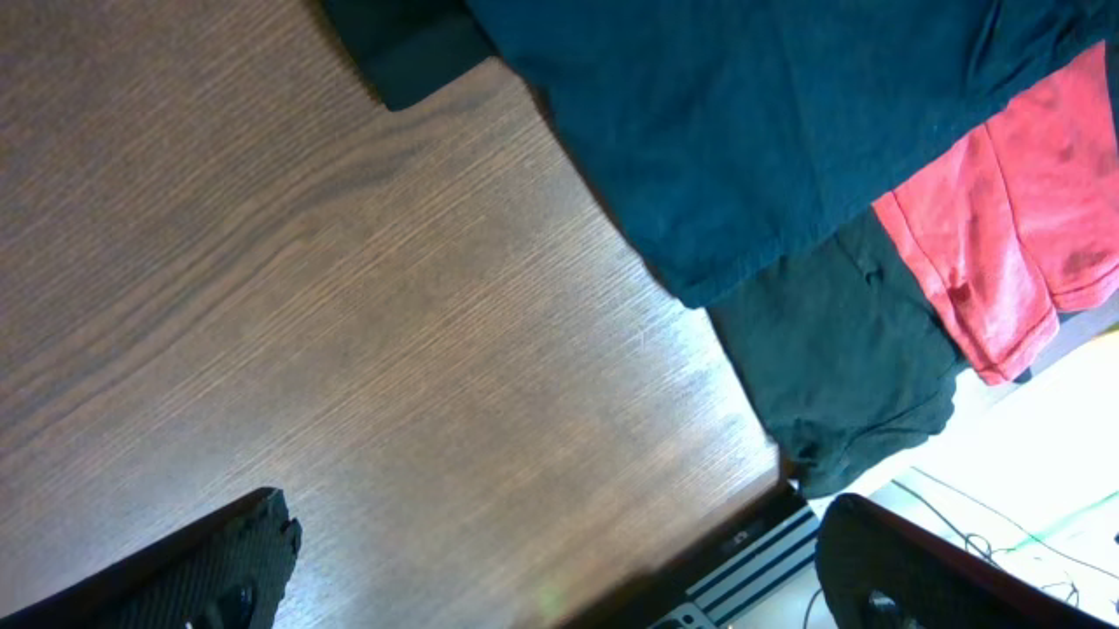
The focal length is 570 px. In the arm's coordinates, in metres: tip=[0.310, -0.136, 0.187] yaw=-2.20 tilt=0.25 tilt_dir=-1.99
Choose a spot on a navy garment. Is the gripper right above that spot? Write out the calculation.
Navy garment: at (752, 112)
Spot straight below the gripper: (457, 237)
Gap right in the image ≈ 0.135 m
Gap up in the image ≈ 0.057 m
Image right, in the arm's axes = (cos(yaw), sin(yaw)) = (cos(-2.20), sin(-2.20)) = (-0.589, -0.808)
Image up, in the arm's axes = (-sin(yaw), cos(yaw)) = (0.808, -0.589)
Move = gap right × image right + gap up × image up = 0.135 × (-0.589, -0.808) + 0.057 × (0.808, -0.589) = (-0.033, -0.143) m
Target = tip + move = (0.310, -0.136) + (-0.033, -0.143) = (0.277, -0.279) m
Distance to move = √((-0.033)² + (-0.143)²) = 0.147 m
Lined up (within 0.02 m)? 0.147 ≥ 0.02, so no
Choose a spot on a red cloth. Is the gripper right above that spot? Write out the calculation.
Red cloth: at (1000, 219)
Spot straight below the gripper: (457, 237)
Gap right in the image ≈ 0.299 m
Gap up in the image ≈ 0.001 m
Image right, in the arm's axes = (cos(yaw), sin(yaw)) = (cos(-2.20), sin(-2.20)) = (-0.589, -0.808)
Image up, in the arm's axes = (-sin(yaw), cos(yaw)) = (0.808, -0.589)
Move = gap right × image right + gap up × image up = 0.299 × (-0.589, -0.808) + 0.001 × (0.808, -0.589) = (-0.175, -0.242) m
Target = tip + move = (0.310, -0.136) + (-0.175, -0.242) = (0.135, -0.378) m
Distance to move = √((-0.175)² + (-0.242)²) = 0.299 m
Lined up (within 0.02 m)? 0.299 ≥ 0.02, so no
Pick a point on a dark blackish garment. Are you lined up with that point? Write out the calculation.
Dark blackish garment: at (845, 357)
Spot straight below the gripper: (457, 237)
Gap right in the image ≈ 0.224 m
Gap up in the image ≈ -0.082 m
Image right, in the arm's axes = (cos(yaw), sin(yaw)) = (cos(-2.20), sin(-2.20)) = (-0.589, -0.808)
Image up, in the arm's axes = (-sin(yaw), cos(yaw)) = (0.808, -0.589)
Move = gap right × image right + gap up × image up = 0.224 × (-0.589, -0.808) + (-0.082) × (0.808, -0.589) = (-0.198, -0.133) m
Target = tip + move = (0.310, -0.136) + (-0.198, -0.133) = (0.112, -0.269) m
Distance to move = √((-0.198)² + (-0.133)²) = 0.239 m
Lined up (within 0.02 m)? 0.239 ≥ 0.02, so no
